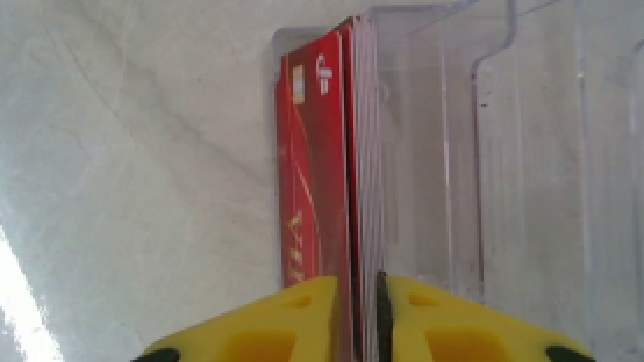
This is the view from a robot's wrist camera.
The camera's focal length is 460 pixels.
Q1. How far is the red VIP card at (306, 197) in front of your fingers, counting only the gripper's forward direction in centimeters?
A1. 4.1 cm

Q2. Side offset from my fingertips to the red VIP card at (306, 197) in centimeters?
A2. left by 1.5 cm

